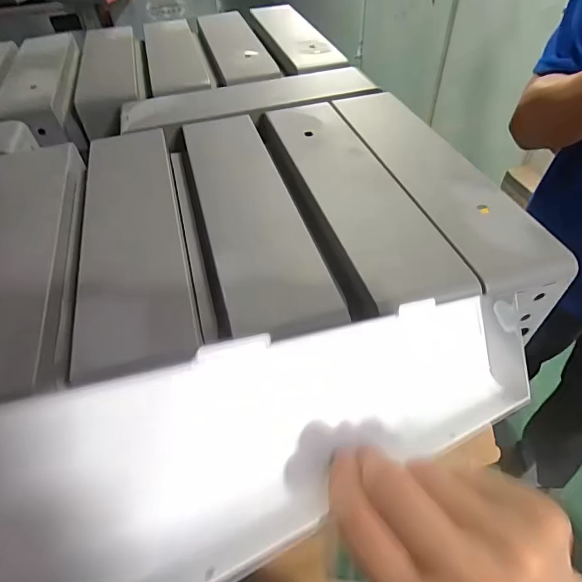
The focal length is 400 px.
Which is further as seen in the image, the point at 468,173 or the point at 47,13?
the point at 47,13

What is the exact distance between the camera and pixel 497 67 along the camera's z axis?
2009 millimetres

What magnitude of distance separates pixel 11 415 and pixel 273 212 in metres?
0.368

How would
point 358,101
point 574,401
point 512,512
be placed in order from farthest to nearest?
point 574,401 → point 358,101 → point 512,512

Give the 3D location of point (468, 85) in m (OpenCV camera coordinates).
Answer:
(0.985, -1.142, 2.217)

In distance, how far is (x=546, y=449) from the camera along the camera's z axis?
1.125 m

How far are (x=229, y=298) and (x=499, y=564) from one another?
0.286 metres

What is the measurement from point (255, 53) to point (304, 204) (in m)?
0.506

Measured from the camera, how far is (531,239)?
1.423 ft

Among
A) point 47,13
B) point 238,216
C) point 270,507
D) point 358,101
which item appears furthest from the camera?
point 47,13

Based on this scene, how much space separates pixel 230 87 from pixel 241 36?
246mm

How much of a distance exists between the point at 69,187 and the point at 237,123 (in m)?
0.262

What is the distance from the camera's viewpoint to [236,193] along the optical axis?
0.494 m

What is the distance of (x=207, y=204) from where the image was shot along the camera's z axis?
0.482 m

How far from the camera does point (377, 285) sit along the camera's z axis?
394mm

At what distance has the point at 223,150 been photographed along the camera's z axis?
0.565 meters

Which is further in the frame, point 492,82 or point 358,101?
point 492,82

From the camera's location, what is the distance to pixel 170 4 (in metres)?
1.969

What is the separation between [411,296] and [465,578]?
277mm

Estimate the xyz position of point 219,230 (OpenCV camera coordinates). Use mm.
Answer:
(-80, -67, 444)

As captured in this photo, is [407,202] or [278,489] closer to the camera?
[278,489]

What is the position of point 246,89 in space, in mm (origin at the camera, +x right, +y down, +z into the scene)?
(-84, -376, 744)

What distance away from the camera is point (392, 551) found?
144mm
